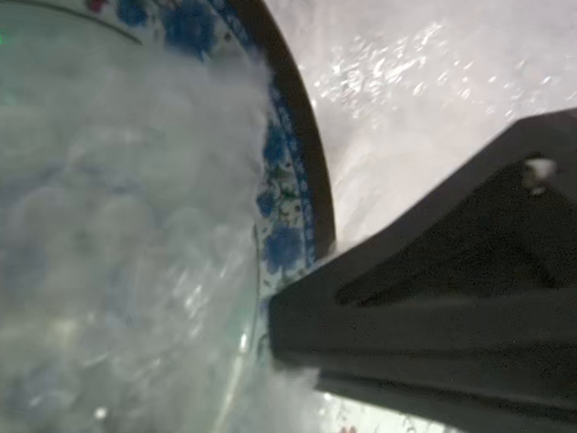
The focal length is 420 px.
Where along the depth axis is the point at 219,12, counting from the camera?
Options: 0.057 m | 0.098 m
0.098 m
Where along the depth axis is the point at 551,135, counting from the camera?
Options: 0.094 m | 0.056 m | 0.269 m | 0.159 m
0.094 m
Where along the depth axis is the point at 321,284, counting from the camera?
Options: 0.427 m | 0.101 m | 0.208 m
0.101 m
